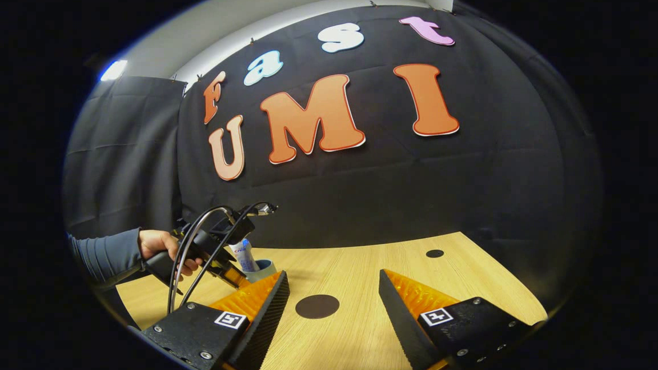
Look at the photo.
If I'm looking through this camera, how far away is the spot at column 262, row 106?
Approximately 66.7cm
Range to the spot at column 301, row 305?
Approximately 30.3cm
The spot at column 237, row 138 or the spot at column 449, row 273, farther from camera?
The spot at column 237, row 138
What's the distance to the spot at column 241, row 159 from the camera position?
Approximately 74.2cm
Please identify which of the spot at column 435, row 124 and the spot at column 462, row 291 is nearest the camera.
The spot at column 462, row 291
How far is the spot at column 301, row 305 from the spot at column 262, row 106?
Approximately 78.7cm
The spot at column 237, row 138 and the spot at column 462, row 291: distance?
Approximately 97.8cm
